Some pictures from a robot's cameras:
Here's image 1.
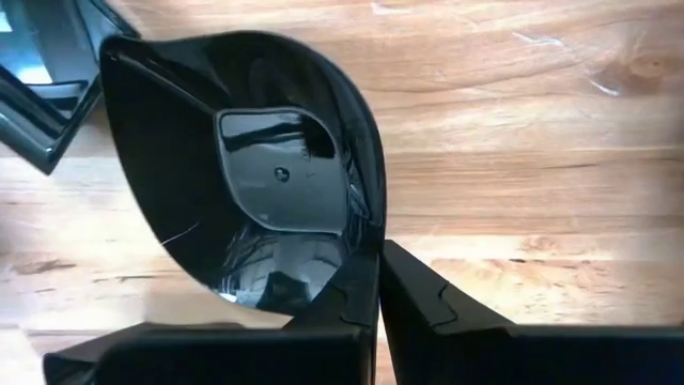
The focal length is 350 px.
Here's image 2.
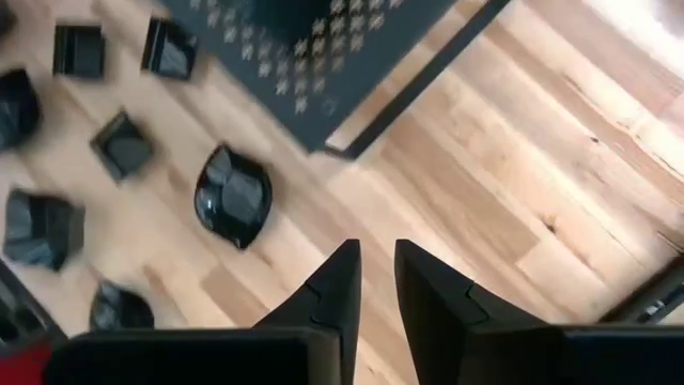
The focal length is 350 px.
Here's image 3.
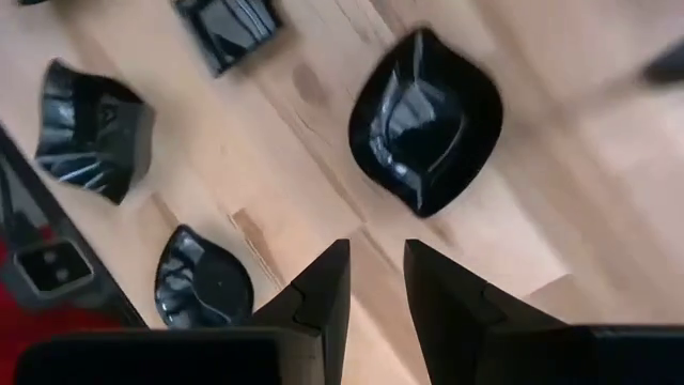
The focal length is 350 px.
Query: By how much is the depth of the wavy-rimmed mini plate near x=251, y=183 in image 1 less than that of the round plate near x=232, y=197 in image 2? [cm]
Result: 23.3 centimetres.
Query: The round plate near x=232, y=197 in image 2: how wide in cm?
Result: 8.0 centimetres.
